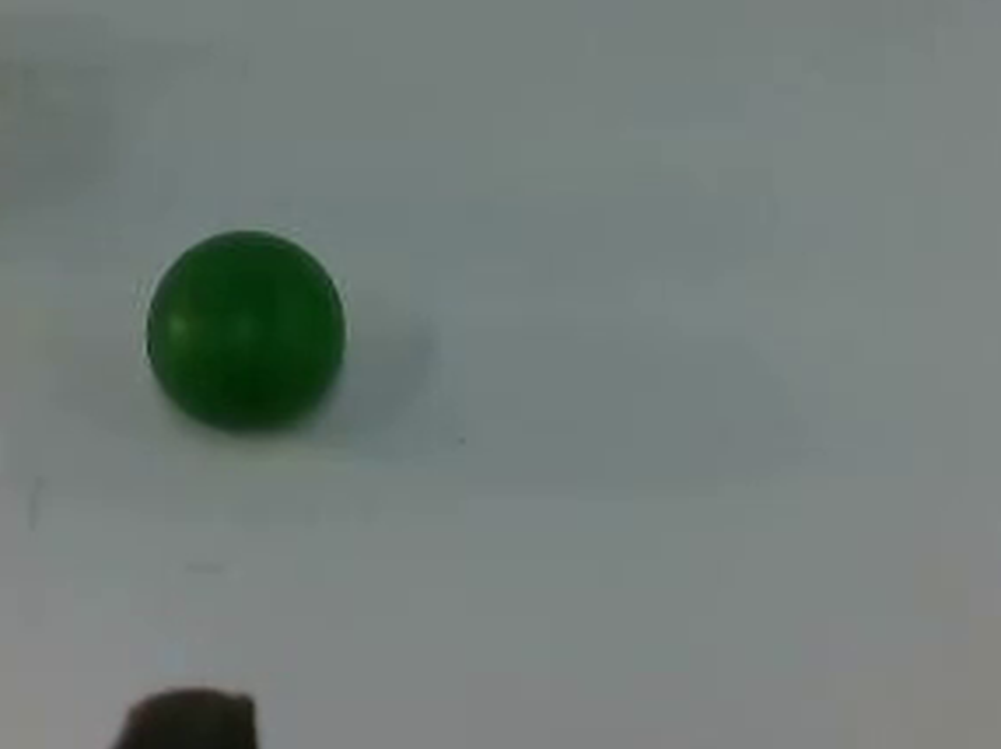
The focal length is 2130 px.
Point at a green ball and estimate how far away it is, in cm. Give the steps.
Pixel: (250, 320)
Edges: (148, 330), (344, 330)
Apparent span = 344 − 148 = 196 px
Real span ≈ 4.2 cm
Distance = focal length × real span ÷ apparent span = 2130 × 4.2 ÷ 196 = 45.6 cm
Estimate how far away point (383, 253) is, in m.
0.506
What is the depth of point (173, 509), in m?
0.460
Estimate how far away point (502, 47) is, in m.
0.551
